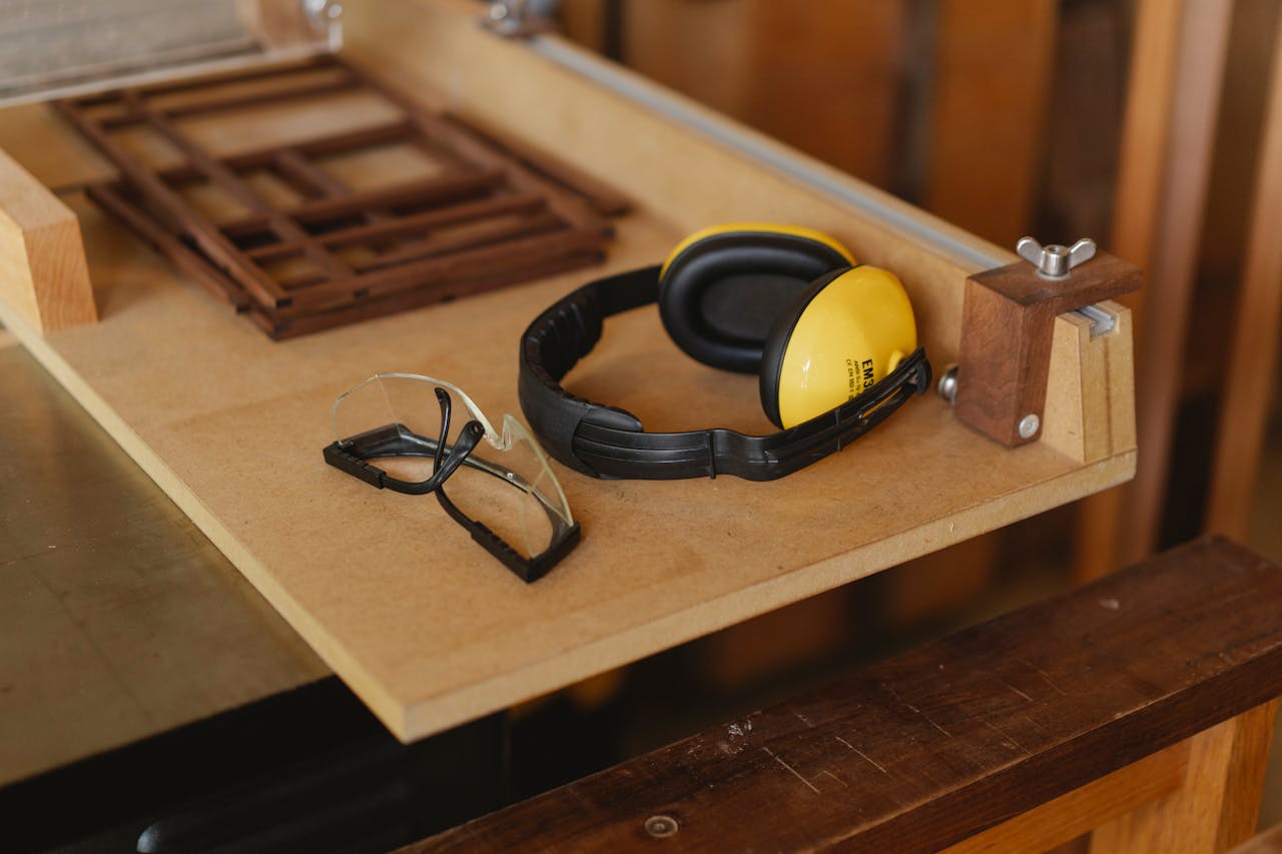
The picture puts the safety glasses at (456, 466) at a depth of 108 cm.
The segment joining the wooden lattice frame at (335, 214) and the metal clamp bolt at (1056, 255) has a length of 46 cm.
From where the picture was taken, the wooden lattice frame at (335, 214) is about 136 cm away.
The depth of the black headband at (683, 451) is 109 cm.
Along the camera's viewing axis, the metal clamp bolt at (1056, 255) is 112 cm out.
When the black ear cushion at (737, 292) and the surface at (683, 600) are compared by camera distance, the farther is the black ear cushion at (737, 292).
